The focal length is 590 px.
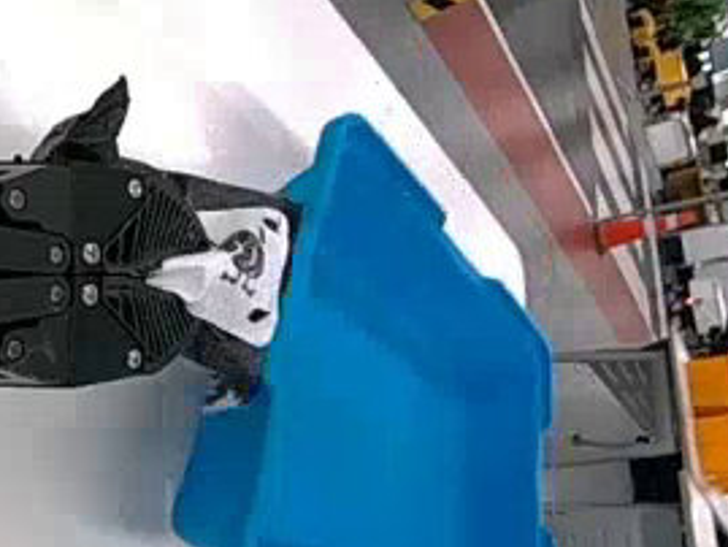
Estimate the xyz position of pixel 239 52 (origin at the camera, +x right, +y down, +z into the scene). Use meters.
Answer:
(-0.076, -0.136, 0.364)

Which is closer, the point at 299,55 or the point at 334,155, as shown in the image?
the point at 334,155

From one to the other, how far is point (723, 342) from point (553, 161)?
187.29 inches

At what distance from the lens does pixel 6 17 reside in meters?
0.248

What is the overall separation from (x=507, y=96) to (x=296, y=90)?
309.0cm

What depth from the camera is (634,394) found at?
2.236 metres

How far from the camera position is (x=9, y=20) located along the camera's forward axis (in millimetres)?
249

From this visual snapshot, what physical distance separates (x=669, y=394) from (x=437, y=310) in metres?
1.881

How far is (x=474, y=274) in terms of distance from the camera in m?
0.426

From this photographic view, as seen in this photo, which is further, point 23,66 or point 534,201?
point 534,201

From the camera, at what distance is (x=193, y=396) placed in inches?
11.56

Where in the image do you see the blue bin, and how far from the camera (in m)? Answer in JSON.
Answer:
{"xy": [399, 421], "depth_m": 0.436}

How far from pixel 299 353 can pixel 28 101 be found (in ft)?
0.624

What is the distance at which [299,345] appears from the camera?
358 mm

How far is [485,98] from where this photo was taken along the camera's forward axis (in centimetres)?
303.9

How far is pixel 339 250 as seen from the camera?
38.7 cm

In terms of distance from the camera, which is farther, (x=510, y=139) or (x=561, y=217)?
(x=561, y=217)

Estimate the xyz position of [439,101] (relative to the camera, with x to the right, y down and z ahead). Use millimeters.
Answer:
(333, -751, 2545)

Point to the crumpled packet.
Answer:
(247, 269)
